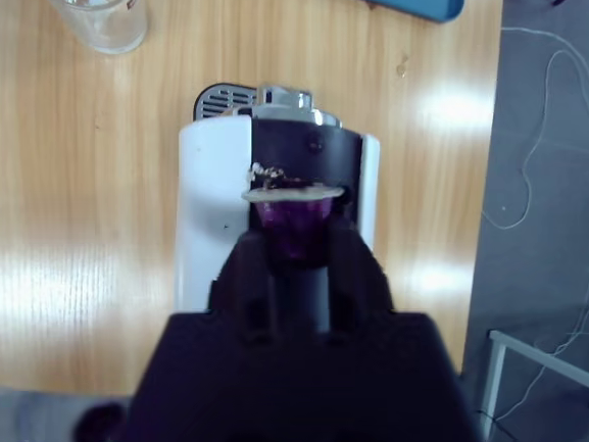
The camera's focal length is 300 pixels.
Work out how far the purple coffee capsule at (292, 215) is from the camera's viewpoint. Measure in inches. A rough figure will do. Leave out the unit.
4
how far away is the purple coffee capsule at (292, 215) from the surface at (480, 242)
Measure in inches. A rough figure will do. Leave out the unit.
65
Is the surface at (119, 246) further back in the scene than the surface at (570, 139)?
no
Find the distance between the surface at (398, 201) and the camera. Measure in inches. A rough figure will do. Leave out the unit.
16
